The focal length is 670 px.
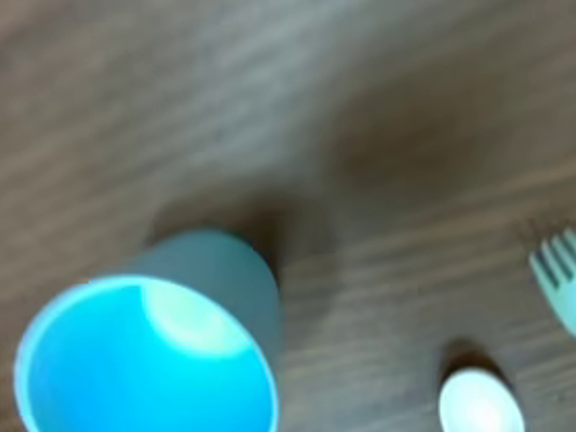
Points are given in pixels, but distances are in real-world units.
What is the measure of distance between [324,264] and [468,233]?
0.058 metres

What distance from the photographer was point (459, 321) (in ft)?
0.869

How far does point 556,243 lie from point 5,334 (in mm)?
229

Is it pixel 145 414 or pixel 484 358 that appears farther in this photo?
pixel 484 358

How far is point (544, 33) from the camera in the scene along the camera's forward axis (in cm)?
23.3

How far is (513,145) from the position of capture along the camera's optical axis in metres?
0.244

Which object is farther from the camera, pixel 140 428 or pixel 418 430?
pixel 418 430

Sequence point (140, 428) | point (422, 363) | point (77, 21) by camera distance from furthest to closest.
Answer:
point (422, 363) → point (77, 21) → point (140, 428)

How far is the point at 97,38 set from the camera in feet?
0.827

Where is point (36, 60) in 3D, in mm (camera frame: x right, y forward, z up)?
(-91, 257, 56)

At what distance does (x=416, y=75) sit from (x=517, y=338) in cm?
11.4

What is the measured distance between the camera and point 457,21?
23.6 cm

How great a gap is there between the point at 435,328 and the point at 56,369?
0.470 feet

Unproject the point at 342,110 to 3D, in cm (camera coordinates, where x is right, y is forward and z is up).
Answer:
(2.1, 24.8, 3.9)

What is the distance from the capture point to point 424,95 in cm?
24.3

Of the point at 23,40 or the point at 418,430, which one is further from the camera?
the point at 418,430

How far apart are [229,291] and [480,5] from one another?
13.2 cm

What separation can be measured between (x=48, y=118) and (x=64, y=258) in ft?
0.183

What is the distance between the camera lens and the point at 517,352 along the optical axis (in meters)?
0.266

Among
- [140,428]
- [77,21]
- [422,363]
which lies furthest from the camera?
[422,363]

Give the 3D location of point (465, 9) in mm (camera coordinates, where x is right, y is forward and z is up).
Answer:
(63, 234, 72)

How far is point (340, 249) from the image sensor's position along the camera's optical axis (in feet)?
0.862

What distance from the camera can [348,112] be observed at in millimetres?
248
